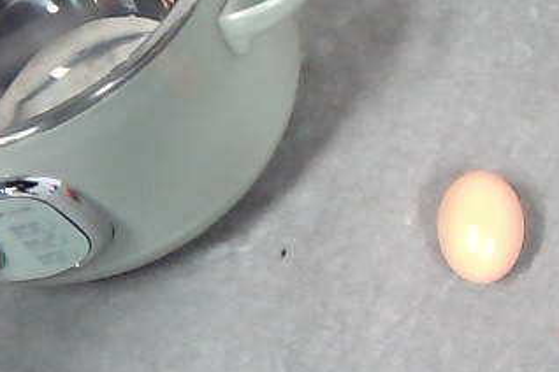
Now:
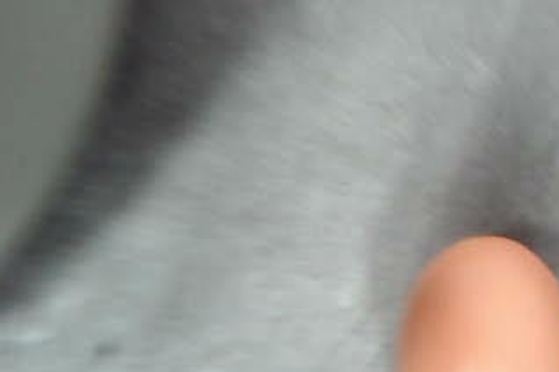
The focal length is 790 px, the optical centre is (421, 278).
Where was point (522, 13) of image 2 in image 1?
[490, 91]
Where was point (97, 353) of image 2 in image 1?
[280, 254]
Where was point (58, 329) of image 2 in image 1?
[257, 244]
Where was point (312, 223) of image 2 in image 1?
[389, 188]
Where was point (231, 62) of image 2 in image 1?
[345, 119]
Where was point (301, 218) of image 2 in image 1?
[383, 186]
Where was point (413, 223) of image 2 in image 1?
[441, 185]
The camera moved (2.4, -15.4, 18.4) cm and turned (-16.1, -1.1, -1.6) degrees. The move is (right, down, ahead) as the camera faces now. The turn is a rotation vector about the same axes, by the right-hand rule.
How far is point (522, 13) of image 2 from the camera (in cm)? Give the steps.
In image 1: (490, 91)
Lens distortion: small
Corrected for the turn = (490, 91) rotated by (16.1, 1.1, 1.6) degrees = (524, -166)
Disparity in y = -166 − 13 = -179 px
Pixels from centre = -166 − 278 = -444 px
Depth = (focal length × move down − pixels from centre × move ahead) / disparity = (790 × (-15.4) − (-444) × 18.4) / (-179) = (-12166 − (-8169.6)) / (-179) = -3996.4 / (-179) = 22.3 cm
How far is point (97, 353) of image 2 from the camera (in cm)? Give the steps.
In image 1: (280, 254)
Lens distortion: small
Corrected for the turn = (280, 254) rotated by (16.1, 1.1, 1.6) degrees = (293, 20)
Disparity in y = 20 − 353 = -333 px
Pixels from centre = 20 − 278 = -258 px
Depth = (focal length × move down − pixels from centre × move ahead) / disparity = (790 × (-15.4) − (-258) × 18.4) / (-333) = (-12166 − (-4747.2)) / (-333) = -7418.8 / (-333) = 22.3 cm
